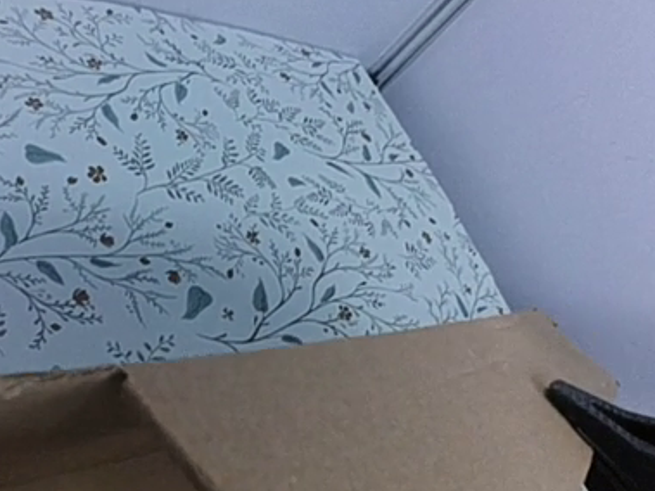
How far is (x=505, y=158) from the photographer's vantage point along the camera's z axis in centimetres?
79.5

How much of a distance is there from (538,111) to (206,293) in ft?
1.782

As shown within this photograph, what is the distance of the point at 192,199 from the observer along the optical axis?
0.476 metres

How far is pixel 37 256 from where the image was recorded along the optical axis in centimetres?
35.3

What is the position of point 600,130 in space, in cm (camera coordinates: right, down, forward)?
(35.5, -14.7, 70.0)

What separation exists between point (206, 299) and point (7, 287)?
0.149m

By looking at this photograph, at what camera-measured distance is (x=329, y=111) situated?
708 millimetres

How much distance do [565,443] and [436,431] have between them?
2.17 inches

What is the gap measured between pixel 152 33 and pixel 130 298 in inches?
12.55

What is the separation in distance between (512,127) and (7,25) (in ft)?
2.095

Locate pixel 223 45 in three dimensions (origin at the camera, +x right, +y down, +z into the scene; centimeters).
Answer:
(-11.7, -23.0, 64.4)

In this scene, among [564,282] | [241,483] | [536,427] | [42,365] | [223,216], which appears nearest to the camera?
[241,483]

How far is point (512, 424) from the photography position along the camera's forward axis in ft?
0.464

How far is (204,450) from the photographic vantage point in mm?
80

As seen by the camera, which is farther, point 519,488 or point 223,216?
point 223,216

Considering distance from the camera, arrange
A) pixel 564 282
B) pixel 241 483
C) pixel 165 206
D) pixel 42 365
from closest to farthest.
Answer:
pixel 241 483
pixel 42 365
pixel 165 206
pixel 564 282

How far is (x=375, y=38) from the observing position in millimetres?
841

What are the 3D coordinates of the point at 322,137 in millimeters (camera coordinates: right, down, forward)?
(-5, -123, 662)

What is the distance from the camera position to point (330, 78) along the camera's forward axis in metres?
0.763

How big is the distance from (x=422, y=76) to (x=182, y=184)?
20.47 inches

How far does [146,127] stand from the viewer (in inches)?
19.16

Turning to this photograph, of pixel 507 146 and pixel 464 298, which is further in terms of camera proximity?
pixel 507 146

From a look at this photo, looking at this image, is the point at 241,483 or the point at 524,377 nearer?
the point at 241,483
